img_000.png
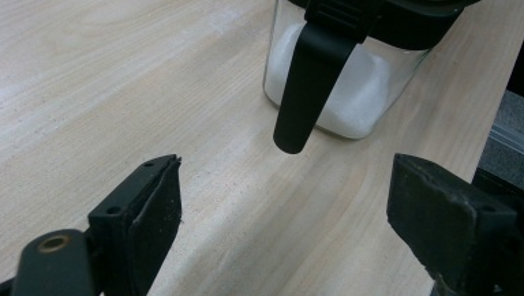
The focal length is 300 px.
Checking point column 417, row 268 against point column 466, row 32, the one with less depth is point column 417, row 268.
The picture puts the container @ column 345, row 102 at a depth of 15.3cm.
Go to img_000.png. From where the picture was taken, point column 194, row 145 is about 15.8cm away.
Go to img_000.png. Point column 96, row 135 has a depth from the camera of 15.4cm.
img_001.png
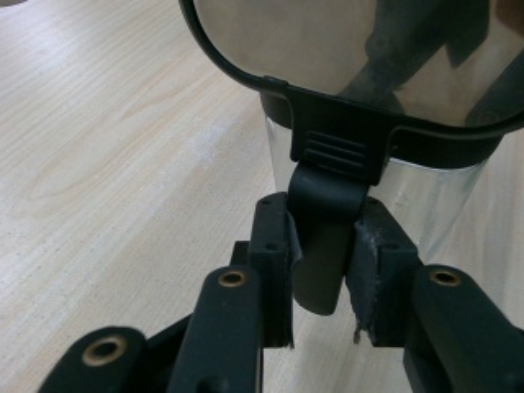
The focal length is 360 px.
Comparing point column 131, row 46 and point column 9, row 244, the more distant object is point column 131, row 46.
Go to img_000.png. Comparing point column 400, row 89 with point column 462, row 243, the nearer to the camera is point column 462, row 243.
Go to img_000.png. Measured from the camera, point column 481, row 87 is 21.5cm away.
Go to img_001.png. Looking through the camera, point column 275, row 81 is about 6.9cm away.
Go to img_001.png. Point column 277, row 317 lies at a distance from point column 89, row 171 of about 16.8cm.
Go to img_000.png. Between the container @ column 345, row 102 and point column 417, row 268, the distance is 8.6cm.
